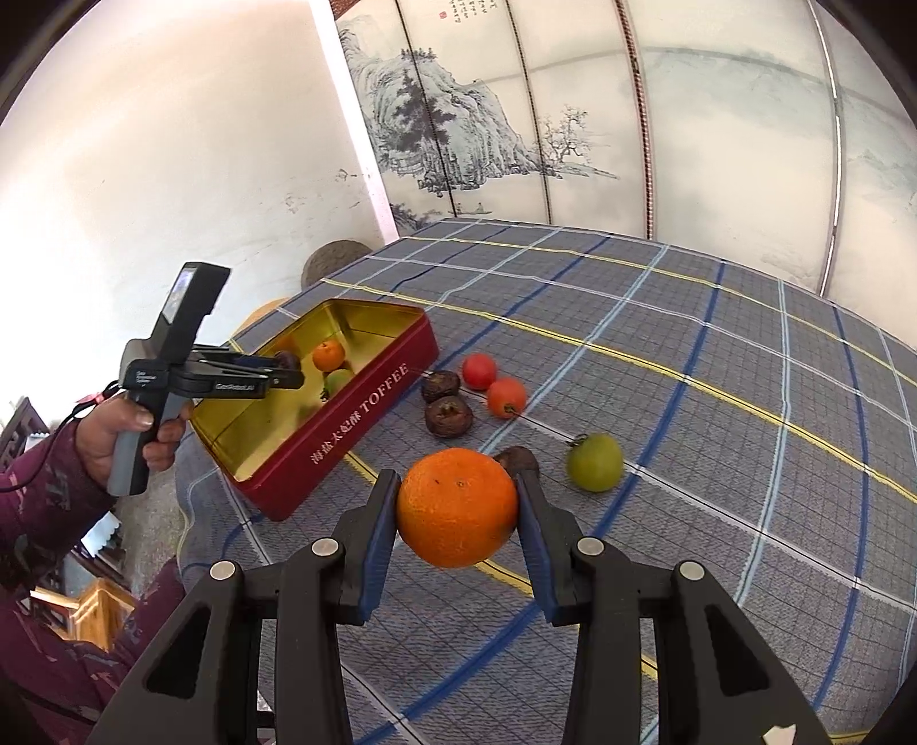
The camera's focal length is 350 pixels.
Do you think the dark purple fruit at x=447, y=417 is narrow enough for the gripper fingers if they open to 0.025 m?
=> no
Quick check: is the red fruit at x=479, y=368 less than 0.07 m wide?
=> yes
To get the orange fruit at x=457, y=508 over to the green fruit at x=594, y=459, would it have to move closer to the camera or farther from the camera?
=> farther
